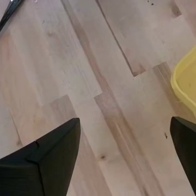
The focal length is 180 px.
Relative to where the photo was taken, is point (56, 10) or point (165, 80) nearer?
point (165, 80)

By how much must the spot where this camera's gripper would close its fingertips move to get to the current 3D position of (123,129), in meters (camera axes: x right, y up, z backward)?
(0.013, -0.022, -0.111)

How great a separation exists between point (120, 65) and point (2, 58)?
0.172m

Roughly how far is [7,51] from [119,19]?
0.167 m

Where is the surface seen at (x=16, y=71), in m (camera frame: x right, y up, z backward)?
(-0.115, 0.038, -0.262)

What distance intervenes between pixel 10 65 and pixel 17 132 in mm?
95

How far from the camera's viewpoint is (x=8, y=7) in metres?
0.268

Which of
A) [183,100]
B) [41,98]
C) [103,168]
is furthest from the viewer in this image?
[41,98]

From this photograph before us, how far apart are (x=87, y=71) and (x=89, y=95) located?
3.3 cm

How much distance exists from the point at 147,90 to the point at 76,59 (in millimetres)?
102

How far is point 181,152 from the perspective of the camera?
0.328ft

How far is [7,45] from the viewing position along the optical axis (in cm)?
26.8

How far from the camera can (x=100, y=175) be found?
0.223 m

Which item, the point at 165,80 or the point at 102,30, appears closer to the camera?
the point at 165,80

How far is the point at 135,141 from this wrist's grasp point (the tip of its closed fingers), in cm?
11.5

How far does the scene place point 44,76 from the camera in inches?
9.86

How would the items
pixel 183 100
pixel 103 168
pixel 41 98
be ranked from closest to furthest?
pixel 183 100 < pixel 103 168 < pixel 41 98

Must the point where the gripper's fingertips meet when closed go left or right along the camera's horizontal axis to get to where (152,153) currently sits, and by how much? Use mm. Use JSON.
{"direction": "right", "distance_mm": 45}

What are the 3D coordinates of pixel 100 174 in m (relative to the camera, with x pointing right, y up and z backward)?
(0.003, -0.097, -0.223)

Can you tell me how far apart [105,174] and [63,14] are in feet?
0.727

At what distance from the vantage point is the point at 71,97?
23.9 cm

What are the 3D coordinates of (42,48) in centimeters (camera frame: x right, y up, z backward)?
(-7.6, 7.0, -25.4)

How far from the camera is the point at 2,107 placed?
26.4cm

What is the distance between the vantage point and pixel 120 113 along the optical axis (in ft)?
0.726

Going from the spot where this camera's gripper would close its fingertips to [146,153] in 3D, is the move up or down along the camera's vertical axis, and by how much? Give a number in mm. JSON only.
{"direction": "down", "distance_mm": 49}

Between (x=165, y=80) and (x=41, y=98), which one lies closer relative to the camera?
(x=165, y=80)

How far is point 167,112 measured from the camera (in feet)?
0.680
